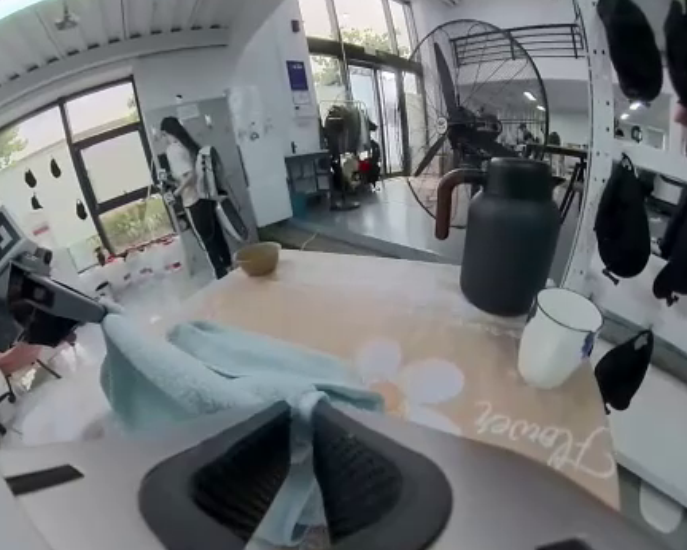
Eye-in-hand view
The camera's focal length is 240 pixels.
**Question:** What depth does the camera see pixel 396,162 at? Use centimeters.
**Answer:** From the viewpoint of this photo, pixel 396,162 is 493.0 centimeters away.

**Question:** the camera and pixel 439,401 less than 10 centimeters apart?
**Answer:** No

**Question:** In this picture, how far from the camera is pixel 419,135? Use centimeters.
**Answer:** The camera sees pixel 419,135 at a depth of 495.7 centimeters.

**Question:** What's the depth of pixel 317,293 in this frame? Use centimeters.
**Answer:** Pixel 317,293 sits 44.5 centimeters from the camera.

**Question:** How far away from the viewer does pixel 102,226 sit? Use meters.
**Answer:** Looking through the camera, pixel 102,226 is about 2.087 meters away.

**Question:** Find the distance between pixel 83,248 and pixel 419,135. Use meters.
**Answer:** The 3D distance between pixel 83,248 and pixel 419,135 comes to 6.409 meters.

